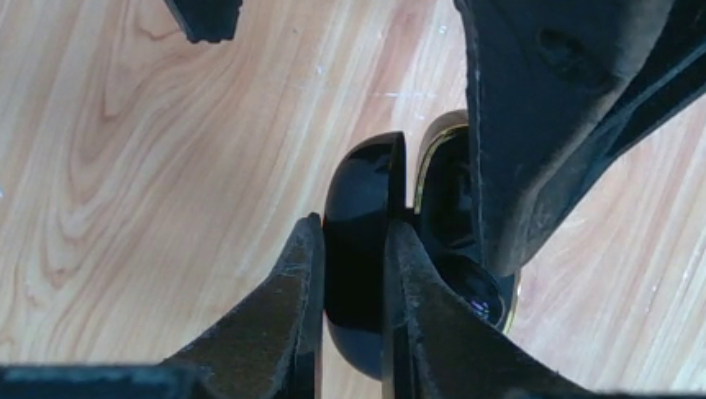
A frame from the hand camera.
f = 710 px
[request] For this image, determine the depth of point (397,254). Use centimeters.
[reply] Maybe 12.6 centimeters.
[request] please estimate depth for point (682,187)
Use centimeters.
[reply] 31.8 centimeters.
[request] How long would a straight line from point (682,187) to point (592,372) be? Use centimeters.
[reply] 9.4 centimeters
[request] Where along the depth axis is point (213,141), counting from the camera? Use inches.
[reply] 12.2 inches from the camera.
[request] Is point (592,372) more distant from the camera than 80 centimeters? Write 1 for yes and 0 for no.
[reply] 0
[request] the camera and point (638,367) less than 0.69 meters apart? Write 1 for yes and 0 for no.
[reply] 1
